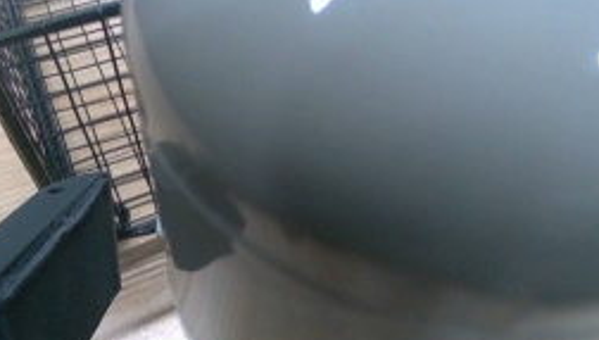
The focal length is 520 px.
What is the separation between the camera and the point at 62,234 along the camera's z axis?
7.4cm

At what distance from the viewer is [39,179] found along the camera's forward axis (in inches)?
5.55

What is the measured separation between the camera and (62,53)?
0.819 ft

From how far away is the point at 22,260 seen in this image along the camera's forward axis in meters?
0.07

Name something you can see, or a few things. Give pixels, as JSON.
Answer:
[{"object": "grey bulb", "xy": [445, 120]}]

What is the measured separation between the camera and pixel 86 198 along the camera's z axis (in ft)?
0.28
